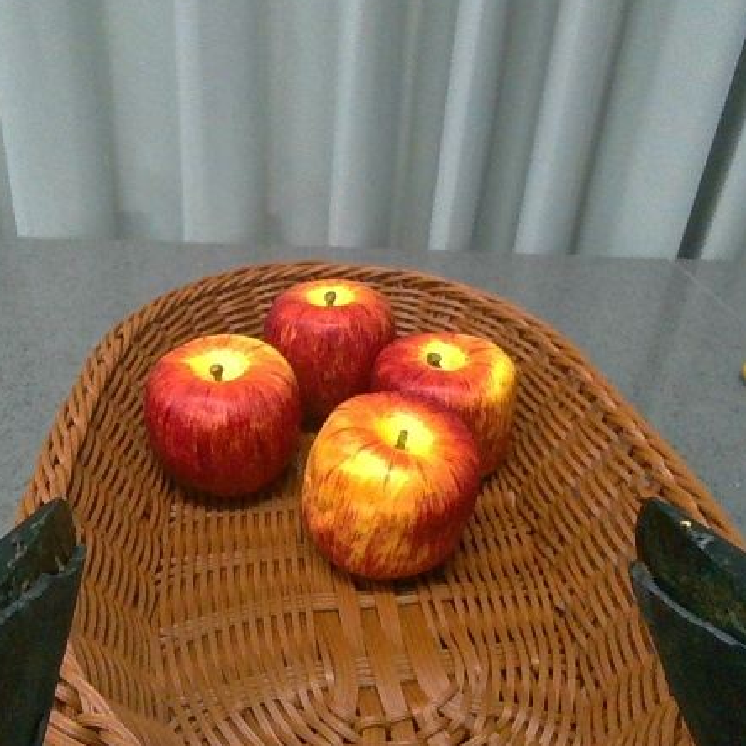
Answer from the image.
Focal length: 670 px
The apple basket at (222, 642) lies ahead of the gripper tips, along the gripper axis, by 84 millimeters.
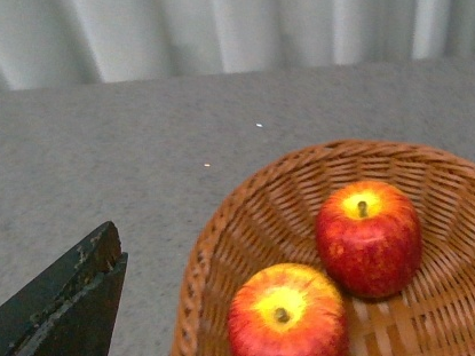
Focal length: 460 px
The apple basket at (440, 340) lies ahead of the gripper tips, along the gripper axis, by 107 millimeters.
